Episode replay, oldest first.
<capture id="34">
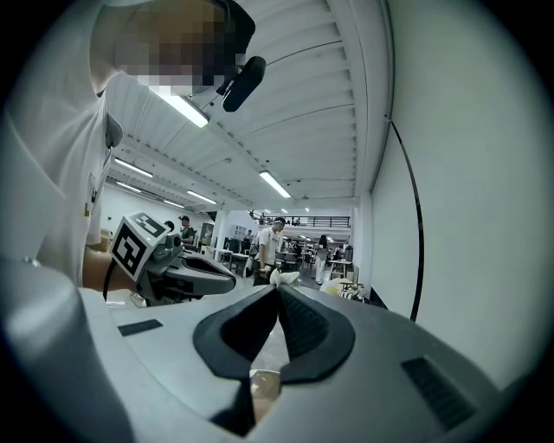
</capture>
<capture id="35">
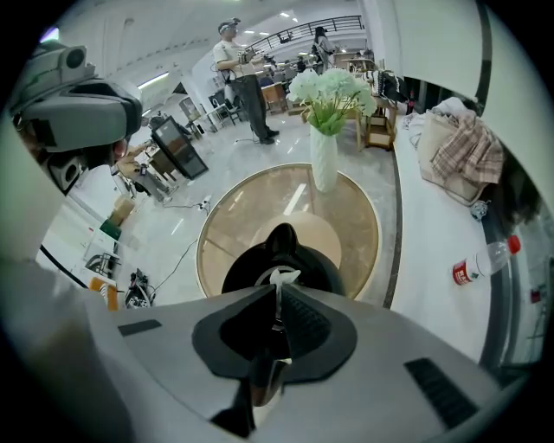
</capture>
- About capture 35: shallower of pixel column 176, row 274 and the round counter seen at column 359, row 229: the round counter seen at column 359, row 229
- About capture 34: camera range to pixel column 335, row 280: 3.1 meters
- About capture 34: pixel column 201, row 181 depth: 3.3 meters
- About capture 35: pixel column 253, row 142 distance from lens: 2.1 meters
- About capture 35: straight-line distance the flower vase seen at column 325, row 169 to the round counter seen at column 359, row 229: 0.2 meters
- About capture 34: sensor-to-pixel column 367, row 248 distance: 2.1 meters
